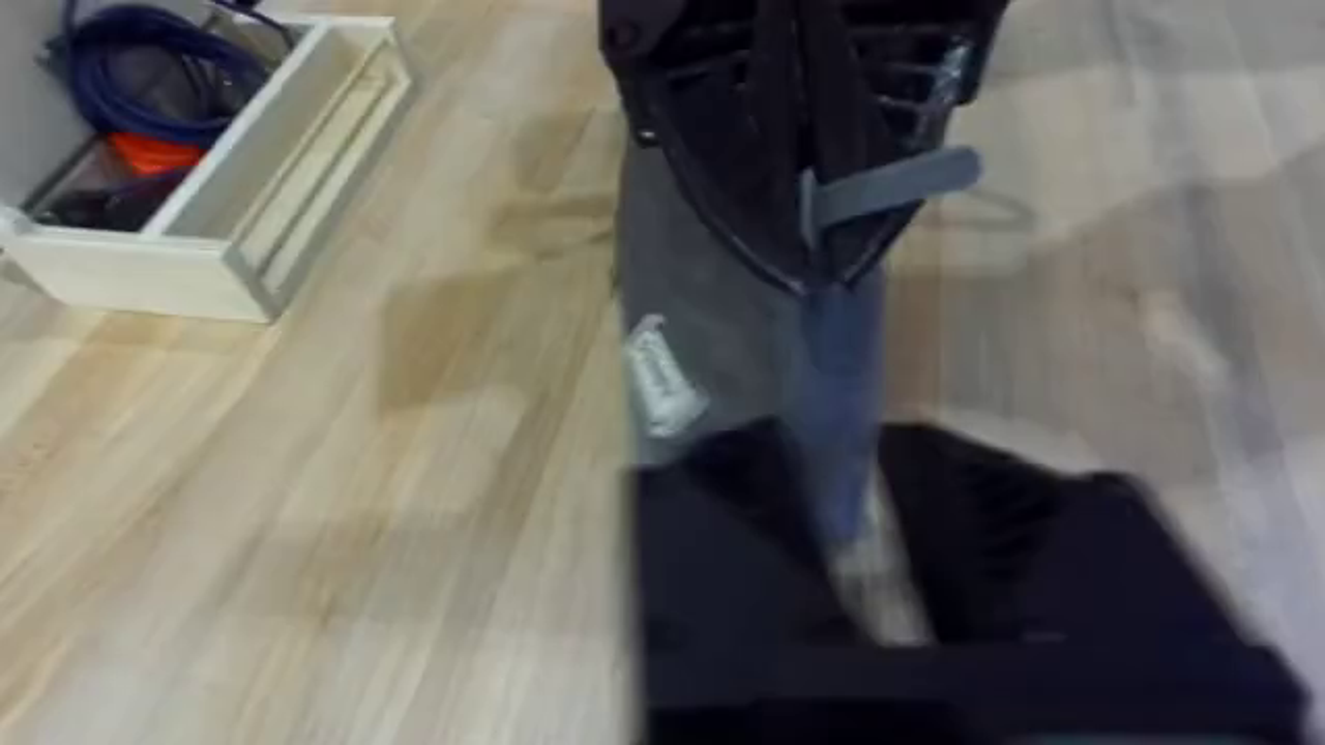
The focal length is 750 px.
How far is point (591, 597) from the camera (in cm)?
24.7
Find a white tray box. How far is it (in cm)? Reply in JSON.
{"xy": [228, 176], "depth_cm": 34.1}
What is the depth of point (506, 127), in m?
0.406
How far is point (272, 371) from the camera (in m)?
0.316
